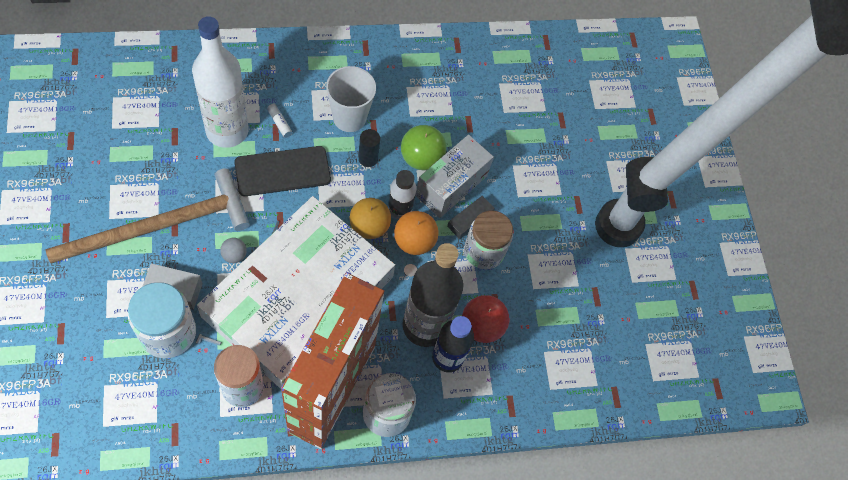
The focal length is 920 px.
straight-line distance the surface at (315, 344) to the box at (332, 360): 0.03 m.
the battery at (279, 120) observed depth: 1.65 m.
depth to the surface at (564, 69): 1.78 m.
